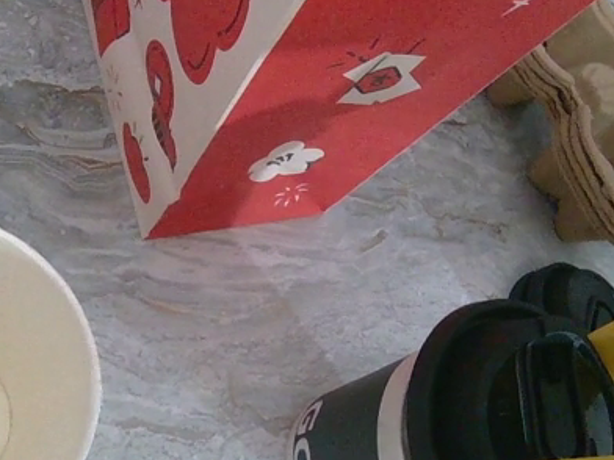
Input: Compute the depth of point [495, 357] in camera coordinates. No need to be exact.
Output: I'd say 8 inches.
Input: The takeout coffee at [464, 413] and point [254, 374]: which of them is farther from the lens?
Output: Point [254, 374] is more distant.
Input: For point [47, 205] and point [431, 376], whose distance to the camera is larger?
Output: It's point [47, 205].
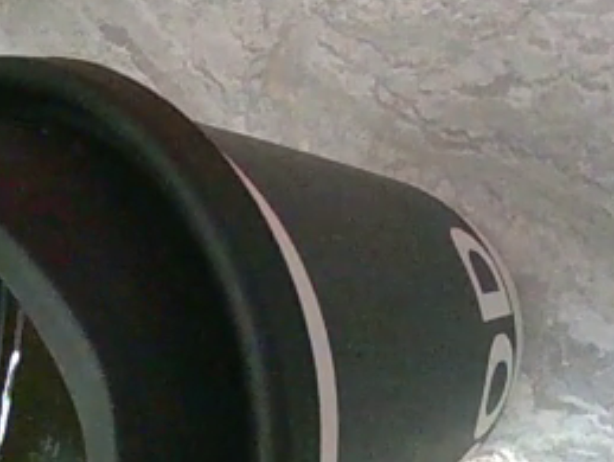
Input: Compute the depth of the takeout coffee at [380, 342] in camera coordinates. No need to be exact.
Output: I'd say 5 inches.
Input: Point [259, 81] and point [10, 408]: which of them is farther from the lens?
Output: Point [259, 81] is more distant.
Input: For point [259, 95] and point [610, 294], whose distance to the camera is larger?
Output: It's point [259, 95].
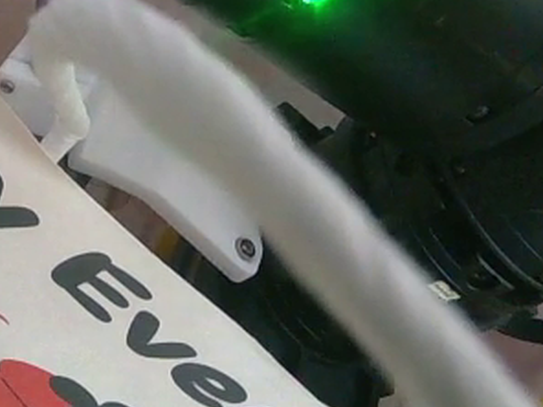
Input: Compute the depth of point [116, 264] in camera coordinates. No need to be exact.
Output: I'd say 5 inches.
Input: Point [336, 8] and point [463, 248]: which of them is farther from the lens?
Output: Point [463, 248] is more distant.
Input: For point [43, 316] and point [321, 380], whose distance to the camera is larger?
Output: It's point [321, 380].
